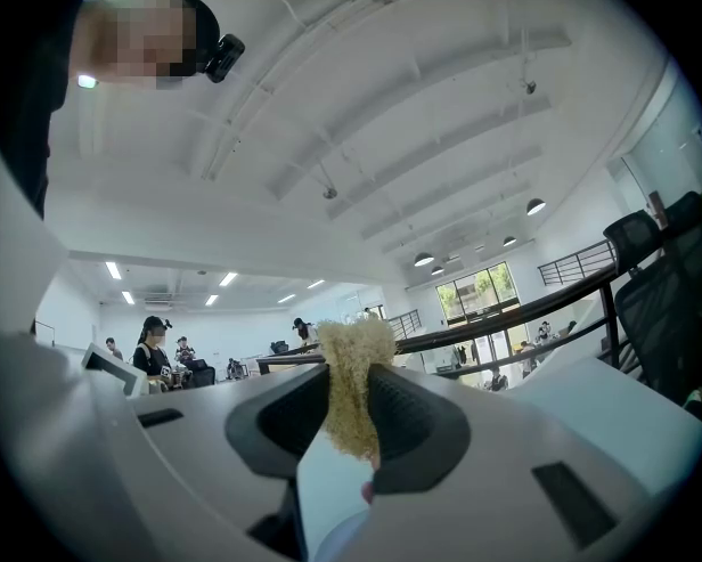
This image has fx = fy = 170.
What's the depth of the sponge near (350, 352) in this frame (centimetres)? 10.1
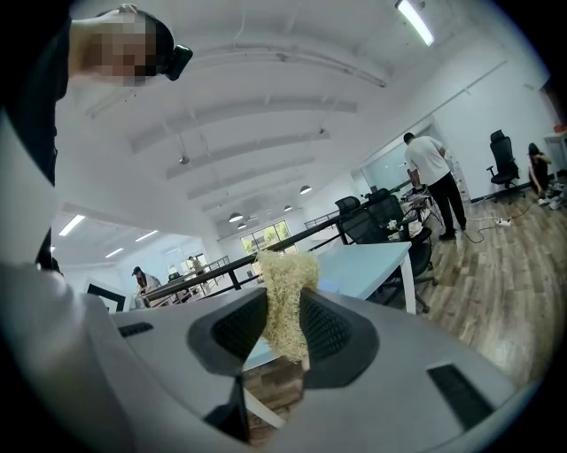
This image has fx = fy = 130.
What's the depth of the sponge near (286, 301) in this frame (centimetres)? 9.9
